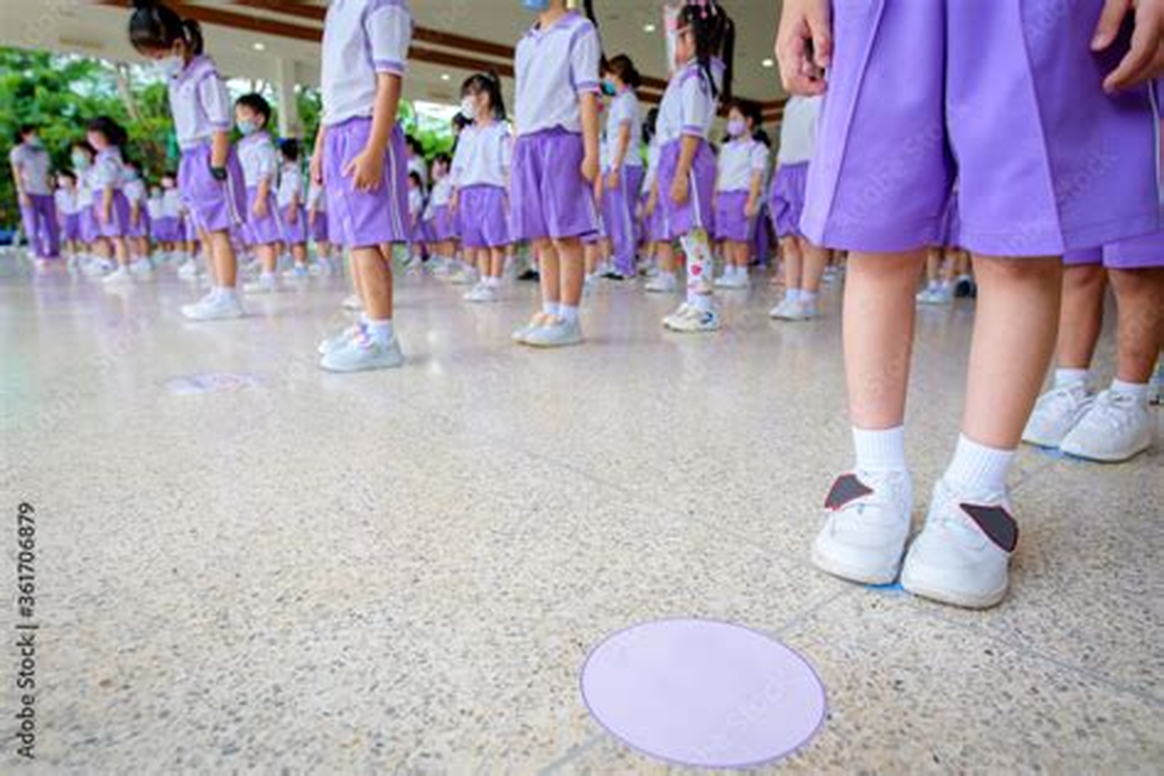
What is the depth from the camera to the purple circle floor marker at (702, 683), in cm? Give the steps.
Edges: (581, 694), (825, 694)
True size parallel to the image plane ≈ 21.4 cm
Size in pixels = 825 - 581 = 244 px
Focal length ≈ 710 px
Distance from the camera = focal length × true size / size in pixels = 710 × 21.4 / 244 = 62.3 cm
